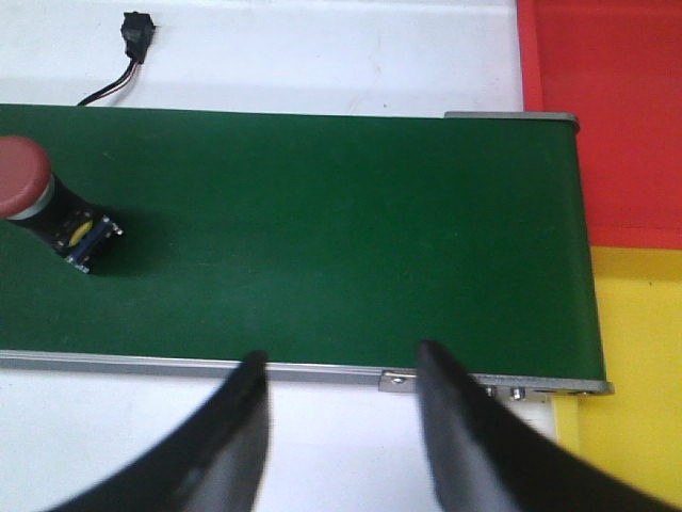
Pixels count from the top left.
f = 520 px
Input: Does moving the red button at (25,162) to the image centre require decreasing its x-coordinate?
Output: no
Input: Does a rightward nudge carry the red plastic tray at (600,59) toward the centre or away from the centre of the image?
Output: away from the centre
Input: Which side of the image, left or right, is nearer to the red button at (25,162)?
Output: left
